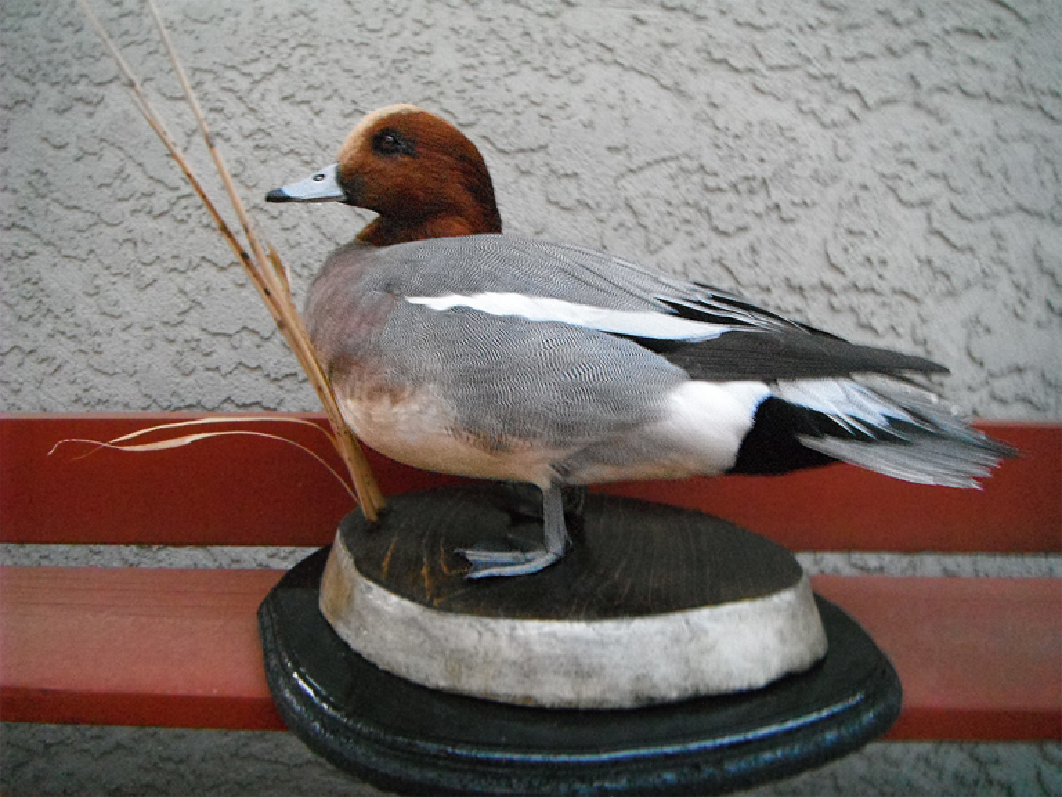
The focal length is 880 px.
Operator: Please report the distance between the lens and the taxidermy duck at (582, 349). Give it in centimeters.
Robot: about 42.3 centimeters
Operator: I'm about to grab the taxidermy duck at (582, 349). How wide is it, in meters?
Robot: about 0.162 meters
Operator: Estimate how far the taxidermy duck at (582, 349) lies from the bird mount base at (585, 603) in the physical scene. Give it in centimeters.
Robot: about 12.6 centimeters
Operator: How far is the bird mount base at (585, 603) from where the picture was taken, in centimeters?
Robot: about 43.7 centimeters
